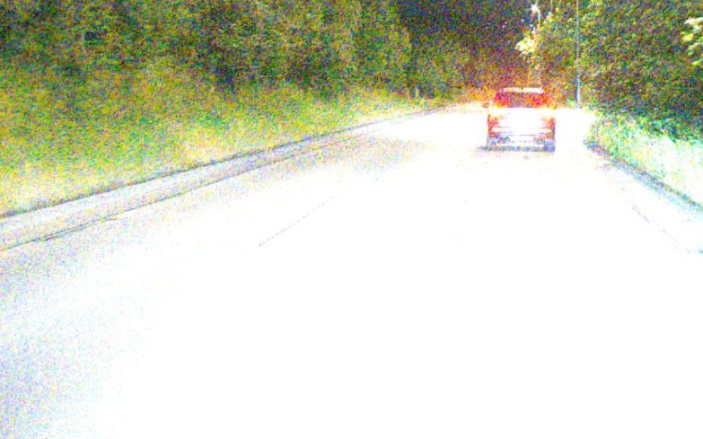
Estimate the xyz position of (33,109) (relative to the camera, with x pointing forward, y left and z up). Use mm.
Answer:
(21649, 4567, 1540)

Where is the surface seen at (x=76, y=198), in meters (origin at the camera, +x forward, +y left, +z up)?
(18.39, 3.35, 0.26)

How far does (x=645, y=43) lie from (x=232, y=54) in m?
11.6

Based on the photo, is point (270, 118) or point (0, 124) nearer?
point (0, 124)

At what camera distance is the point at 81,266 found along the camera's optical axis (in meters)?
13.1

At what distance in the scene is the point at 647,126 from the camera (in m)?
28.4

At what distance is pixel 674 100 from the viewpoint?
2810cm

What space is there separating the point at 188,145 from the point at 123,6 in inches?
103

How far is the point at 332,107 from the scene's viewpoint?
49.6 m

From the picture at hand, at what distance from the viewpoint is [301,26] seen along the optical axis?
1636 inches

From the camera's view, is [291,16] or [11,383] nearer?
[11,383]

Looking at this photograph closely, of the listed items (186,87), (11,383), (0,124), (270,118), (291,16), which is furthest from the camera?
(291,16)

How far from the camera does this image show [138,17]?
81.8ft

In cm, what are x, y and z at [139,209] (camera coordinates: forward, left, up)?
(1900, 267, 14)

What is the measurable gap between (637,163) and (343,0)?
110 feet

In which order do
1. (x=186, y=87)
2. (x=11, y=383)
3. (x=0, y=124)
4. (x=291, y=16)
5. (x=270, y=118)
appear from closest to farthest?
(x=11, y=383) → (x=0, y=124) → (x=186, y=87) → (x=270, y=118) → (x=291, y=16)

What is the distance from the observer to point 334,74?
53.0m

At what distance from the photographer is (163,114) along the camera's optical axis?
25837mm

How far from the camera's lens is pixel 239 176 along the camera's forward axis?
83.7 ft

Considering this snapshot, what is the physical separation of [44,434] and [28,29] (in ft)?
58.4

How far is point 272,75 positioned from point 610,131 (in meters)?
12.1

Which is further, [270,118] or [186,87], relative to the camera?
[270,118]

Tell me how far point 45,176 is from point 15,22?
6.33m
